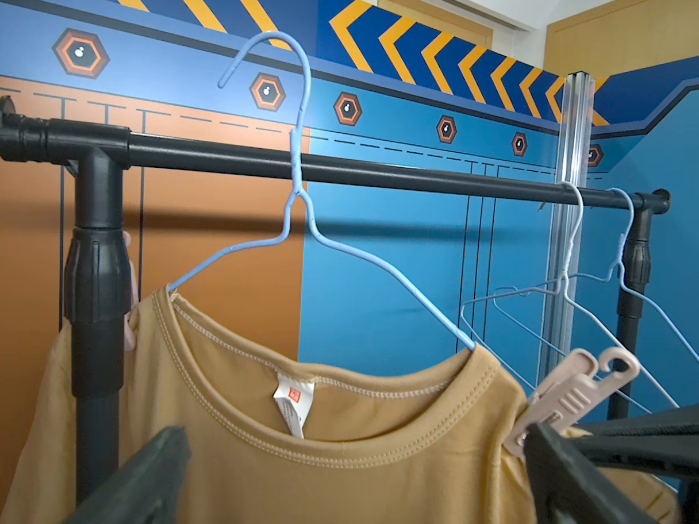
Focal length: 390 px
Input: I need to point straight at the pale yellow t-shirt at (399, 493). How much left/right, how much up/down? Measure in meters. A rough figure will do. Return JSON. Count right and down as positive.
Output: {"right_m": 0.02, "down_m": 0.14}
Input: How far left or right should I steer the arm to line up with the pink plastic clothespin at (568, 395)? Measure in meters. A rough figure will do. Return JSON. Use signs: + is right.
Output: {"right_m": 0.10}
Input: how far till the fingertips are even with the pink plastic clothespin at (568, 395)
Measure in meters. A rough figure will do. Return JSON.
Output: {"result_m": 0.06}
